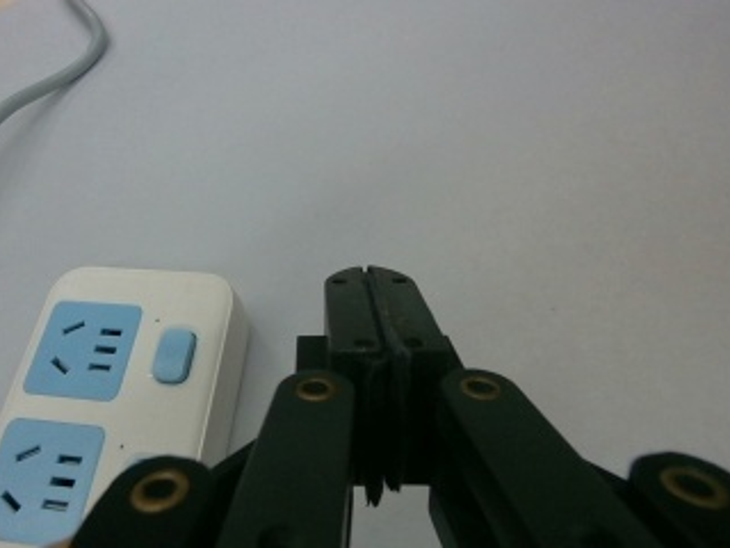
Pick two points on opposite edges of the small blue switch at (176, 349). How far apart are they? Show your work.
Physical size ~ 1.8 cm
Endpoints: (167, 381), (182, 329)
Apparent size = sqrt((182 - 167)**2 + (381 - 329)**2) = 54 px
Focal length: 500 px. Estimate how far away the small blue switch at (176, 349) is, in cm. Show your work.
Distance = focal length * physical size / apparent size = 500 * 1.8 / 54 = 16.7 cm
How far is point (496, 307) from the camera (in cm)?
19.6
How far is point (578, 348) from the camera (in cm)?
18.5
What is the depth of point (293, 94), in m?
0.26
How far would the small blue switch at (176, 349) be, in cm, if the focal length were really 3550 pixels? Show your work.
Distance = focal length * physical size / apparent size = 3550 * 1.8 / 54 = 118.3 cm
